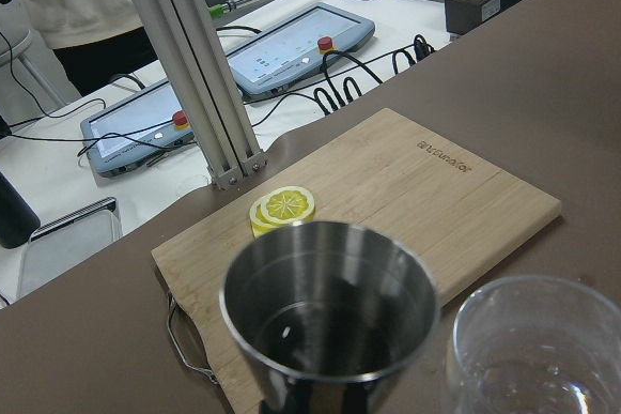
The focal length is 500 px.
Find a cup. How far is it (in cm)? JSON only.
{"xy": [329, 307], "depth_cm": 19.4}
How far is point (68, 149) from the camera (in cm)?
100.7
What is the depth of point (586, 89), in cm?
56.6
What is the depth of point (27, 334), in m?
0.513
